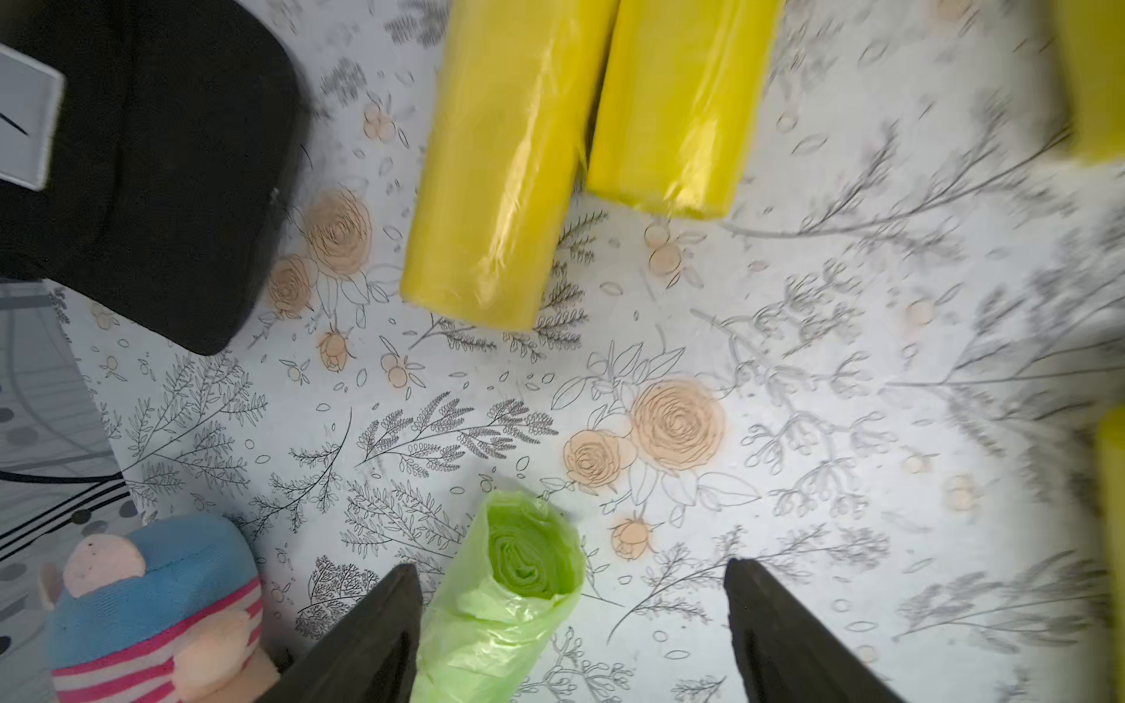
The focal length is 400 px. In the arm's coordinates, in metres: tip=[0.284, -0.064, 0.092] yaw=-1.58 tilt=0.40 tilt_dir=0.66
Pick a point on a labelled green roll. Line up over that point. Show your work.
Labelled green roll: pixel (510, 591)
Spot straight below the gripper: (618, 441)
Offset right in the picture: about -0.033 m
Offset up in the picture: about -0.039 m
Picture right, in the arm's axes = (cos(yaw), sin(yaw)) = (cos(-1.58), sin(-1.58)) = (-0.009, -1.000)
Picture up, in the arm's axes = (-sin(yaw), cos(yaw)) = (1.000, -0.009)
Move = offset right * picture right + offset up * picture up = -0.033 * (-0.009, -1.000) + (-0.039) * (1.000, -0.009) = (-0.039, 0.033) m
Target = tip + move = (0.284, -0.064) + (-0.039, 0.033) = (0.245, -0.031) m
Distance to move = sqrt((-0.039)^2 + 0.033^2) = 0.051 m
Lined up before the move (within 0.02 m)? 0.051 >= 0.02, so no
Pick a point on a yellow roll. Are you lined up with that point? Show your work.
Yellow roll: pixel (525, 50)
Spot straight below the gripper: (618, 441)
Offset right in the picture: about -0.024 m
Offset up in the picture: about 0.131 m
Picture right, in the arm's axes = (cos(yaw), sin(yaw)) = (cos(-1.58), sin(-1.58)) = (-0.009, -1.000)
Picture up, in the arm's axes = (-sin(yaw), cos(yaw)) = (1.000, -0.009)
Move = offset right * picture right + offset up * picture up = -0.024 * (-0.009, -1.000) + 0.131 * (1.000, -0.009) = (0.131, 0.023) m
Target = tip + move = (0.284, -0.064) + (0.131, 0.023) = (0.415, -0.041) m
Distance to move = sqrt(0.131^2 + 0.023^2) = 0.133 m
Lined up (within 0.02 m)? 0.133 >= 0.02, so no
